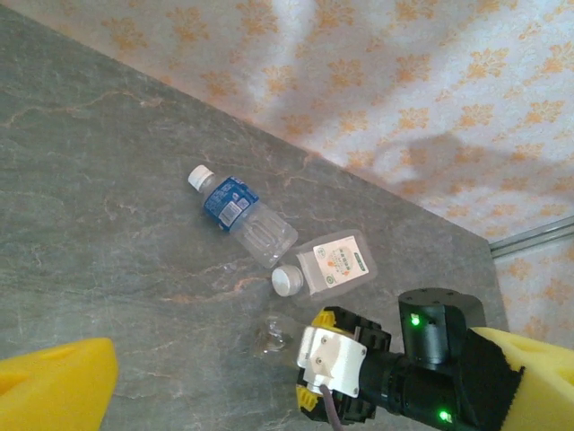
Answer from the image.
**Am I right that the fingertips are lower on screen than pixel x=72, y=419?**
no

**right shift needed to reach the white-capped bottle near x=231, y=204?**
no

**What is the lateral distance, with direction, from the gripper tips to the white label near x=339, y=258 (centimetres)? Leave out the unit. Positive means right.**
7.5

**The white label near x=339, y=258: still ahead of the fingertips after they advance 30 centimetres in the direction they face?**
yes

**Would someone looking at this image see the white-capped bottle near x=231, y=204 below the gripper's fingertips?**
no

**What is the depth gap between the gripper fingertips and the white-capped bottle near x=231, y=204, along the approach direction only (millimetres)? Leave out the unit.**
330

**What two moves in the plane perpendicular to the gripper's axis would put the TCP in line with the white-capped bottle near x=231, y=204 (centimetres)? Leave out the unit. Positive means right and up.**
-6.9, -10.5

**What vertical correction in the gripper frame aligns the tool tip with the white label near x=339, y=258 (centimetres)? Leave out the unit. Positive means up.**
-20.4

